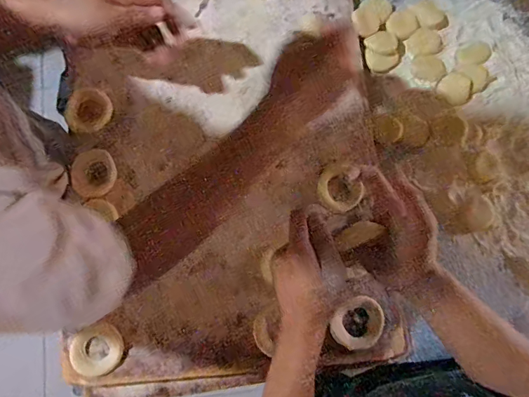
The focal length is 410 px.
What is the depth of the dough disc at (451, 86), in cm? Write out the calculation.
Edge pixels: (442, 77), (469, 99)
True size ≈ 5.1 cm
Size in the image = sqrt((469 - 442)^2 + (99 - 77)^2) = 35 px
Depth = focal length * true size / size in the image = 410 * 5.1 / 35 = 59.7 cm
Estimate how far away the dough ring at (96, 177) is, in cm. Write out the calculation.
Edge pixels: (93, 148), (93, 198)
True size ≈ 6.7 cm
Size in the image = 198 - 148 = 50 px
Depth = focal length * true size / size in the image = 410 * 6.7 / 50 = 54.9 cm
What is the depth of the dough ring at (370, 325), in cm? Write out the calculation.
Edge pixels: (329, 323), (385, 323)
True size ≈ 7.0 cm
Size in the image = 385 - 329 = 56 px
Depth = focal length * true size / size in the image = 410 * 7.0 / 56 = 51.2 cm
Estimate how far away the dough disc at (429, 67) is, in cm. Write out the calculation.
Edge pixels: (411, 68), (446, 69)
True size ≈ 5.2 cm
Size in the image = sqrt((446 - 411)^2 + (69 - 68)^2) = 35 px
Depth = focal length * true size / size in the image = 410 * 5.2 / 35 = 60.9 cm
